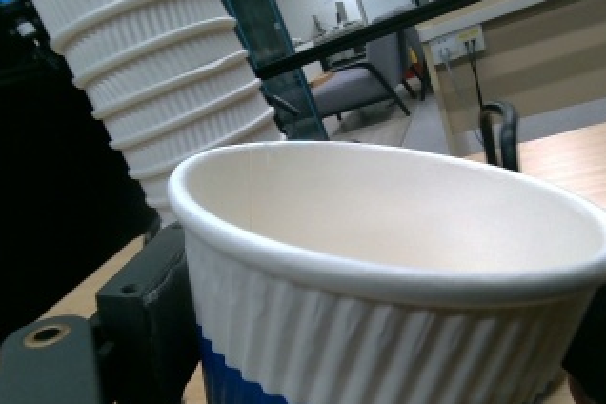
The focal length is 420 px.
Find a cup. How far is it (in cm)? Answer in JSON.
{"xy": [391, 302], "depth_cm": 4.5}
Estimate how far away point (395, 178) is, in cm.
10.0
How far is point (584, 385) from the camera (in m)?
0.073
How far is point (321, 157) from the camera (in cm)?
9.6
